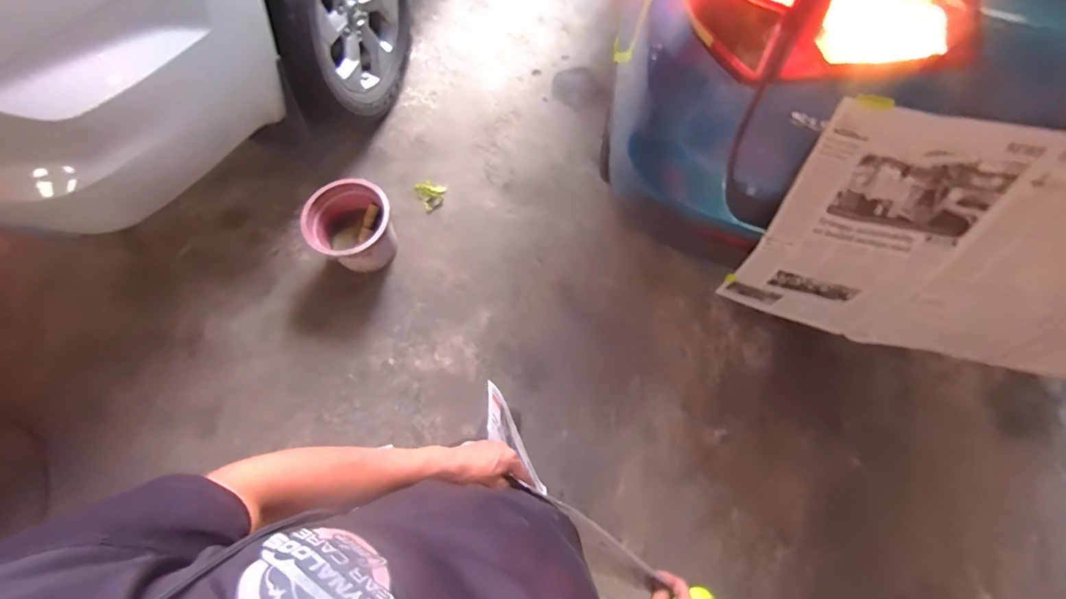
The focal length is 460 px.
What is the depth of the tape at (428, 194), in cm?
169.3
